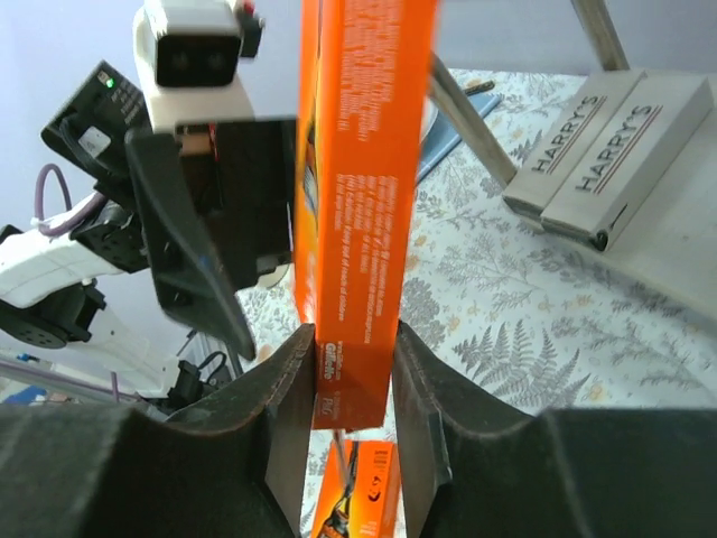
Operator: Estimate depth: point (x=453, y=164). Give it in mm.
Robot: Its depth is about 707 millimeters.
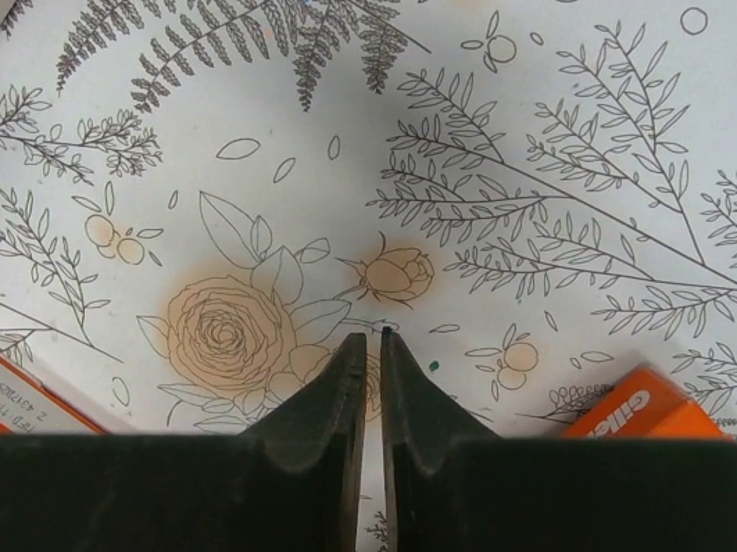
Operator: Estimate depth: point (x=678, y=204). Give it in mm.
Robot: Its depth is about 142 millimeters.
